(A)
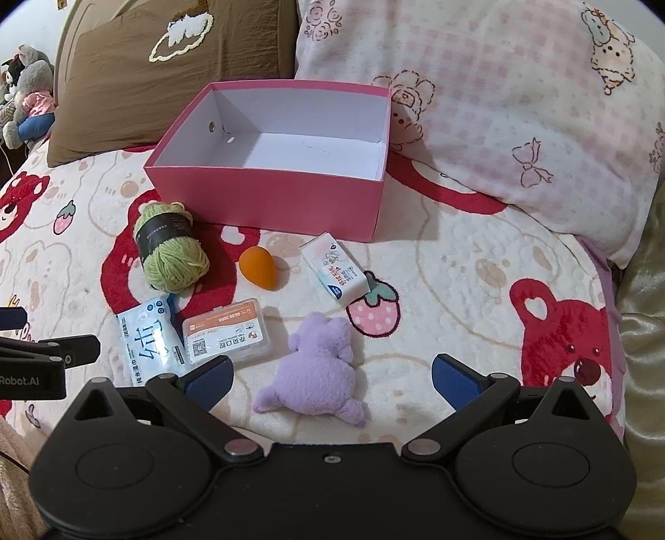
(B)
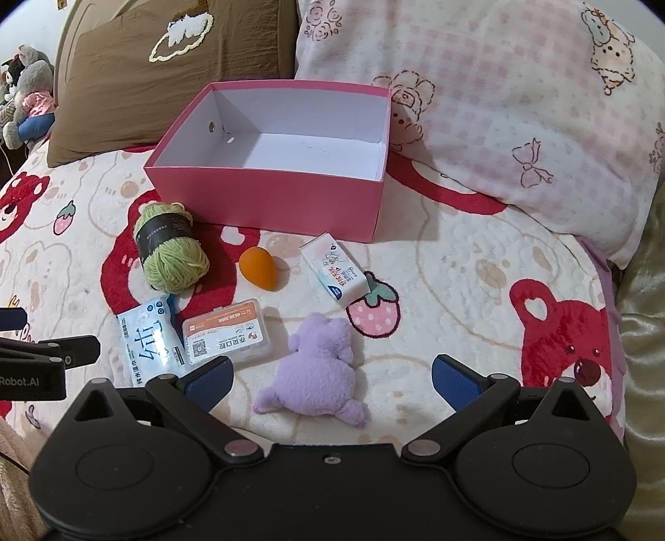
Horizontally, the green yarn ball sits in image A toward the left.
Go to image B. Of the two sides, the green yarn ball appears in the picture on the left.
